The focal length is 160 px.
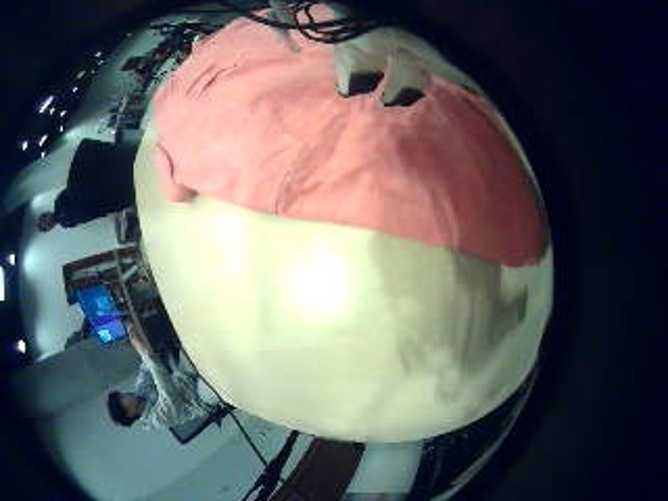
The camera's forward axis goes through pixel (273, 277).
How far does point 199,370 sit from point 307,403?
31.9 centimetres

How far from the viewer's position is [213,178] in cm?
11.3

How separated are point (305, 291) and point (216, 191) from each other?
10.8 centimetres

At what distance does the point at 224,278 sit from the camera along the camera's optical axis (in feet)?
0.540

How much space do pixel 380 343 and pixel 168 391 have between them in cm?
121.3

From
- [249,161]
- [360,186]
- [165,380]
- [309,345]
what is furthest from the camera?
[165,380]

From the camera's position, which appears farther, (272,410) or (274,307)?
(272,410)

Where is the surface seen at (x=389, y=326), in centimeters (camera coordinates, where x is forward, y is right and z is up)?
(8.5, 7.6, -3.2)

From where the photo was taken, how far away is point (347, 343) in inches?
4.14

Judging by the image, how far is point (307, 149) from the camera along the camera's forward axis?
2.86 inches

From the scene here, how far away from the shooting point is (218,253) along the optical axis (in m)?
0.160

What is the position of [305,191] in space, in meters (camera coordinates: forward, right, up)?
(0.085, 0.020, 0.052)

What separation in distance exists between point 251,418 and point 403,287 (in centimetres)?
225.4

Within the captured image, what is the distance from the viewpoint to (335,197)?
0.256ft

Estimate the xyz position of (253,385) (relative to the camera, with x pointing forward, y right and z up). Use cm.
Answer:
(20.2, -2.9, -16.0)

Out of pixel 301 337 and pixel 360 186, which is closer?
pixel 360 186

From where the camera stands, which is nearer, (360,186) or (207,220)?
(360,186)

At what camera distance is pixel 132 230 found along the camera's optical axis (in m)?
0.728

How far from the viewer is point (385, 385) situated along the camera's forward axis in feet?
0.307

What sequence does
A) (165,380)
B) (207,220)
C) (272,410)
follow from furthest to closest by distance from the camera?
(165,380) > (272,410) > (207,220)

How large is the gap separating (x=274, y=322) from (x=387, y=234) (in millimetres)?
113

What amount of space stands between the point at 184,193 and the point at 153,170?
20.2 cm

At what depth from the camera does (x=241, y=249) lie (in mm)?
139
